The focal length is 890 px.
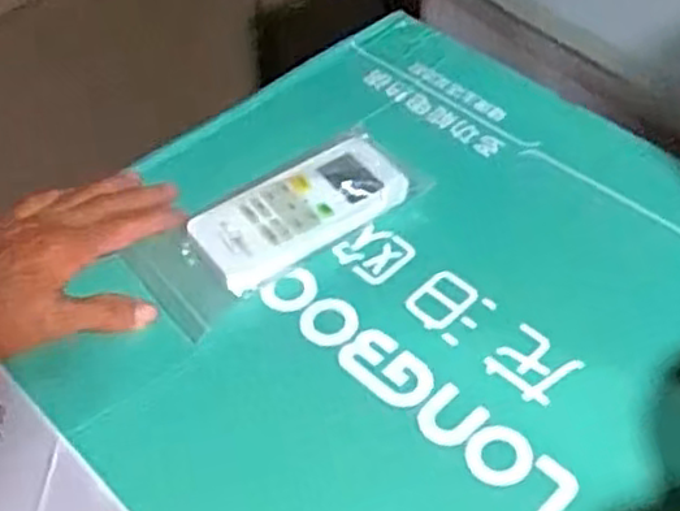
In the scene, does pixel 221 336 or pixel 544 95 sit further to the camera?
pixel 544 95

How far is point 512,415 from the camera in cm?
45.2

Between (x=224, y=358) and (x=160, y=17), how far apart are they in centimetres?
95.5

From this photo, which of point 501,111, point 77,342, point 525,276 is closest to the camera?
point 77,342

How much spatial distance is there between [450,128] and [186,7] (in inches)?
33.13

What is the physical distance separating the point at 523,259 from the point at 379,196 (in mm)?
92

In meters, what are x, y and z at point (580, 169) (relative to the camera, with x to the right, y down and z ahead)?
(0.156, -0.056, 0.583)

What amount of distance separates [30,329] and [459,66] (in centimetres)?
34.4

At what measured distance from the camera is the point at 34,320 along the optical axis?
0.451 m

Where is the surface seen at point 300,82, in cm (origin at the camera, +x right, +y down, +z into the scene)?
(-2.7, -12.2, 62.1)

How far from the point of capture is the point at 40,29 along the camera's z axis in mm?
1232

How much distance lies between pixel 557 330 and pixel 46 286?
0.270 metres

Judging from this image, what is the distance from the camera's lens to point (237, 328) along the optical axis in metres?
0.486

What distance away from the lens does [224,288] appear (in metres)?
0.488

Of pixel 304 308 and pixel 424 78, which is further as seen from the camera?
pixel 424 78

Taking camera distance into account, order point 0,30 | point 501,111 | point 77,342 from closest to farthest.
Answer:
point 77,342 → point 501,111 → point 0,30

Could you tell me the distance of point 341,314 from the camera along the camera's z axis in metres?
0.492

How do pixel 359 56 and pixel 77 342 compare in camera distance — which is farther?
pixel 359 56

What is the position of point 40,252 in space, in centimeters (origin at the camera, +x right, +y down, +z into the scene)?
(-15.4, -0.1, 45.1)

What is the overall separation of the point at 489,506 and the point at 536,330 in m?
0.106

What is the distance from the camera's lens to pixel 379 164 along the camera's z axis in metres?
0.539

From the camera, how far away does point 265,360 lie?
475 mm

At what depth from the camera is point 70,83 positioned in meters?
1.348
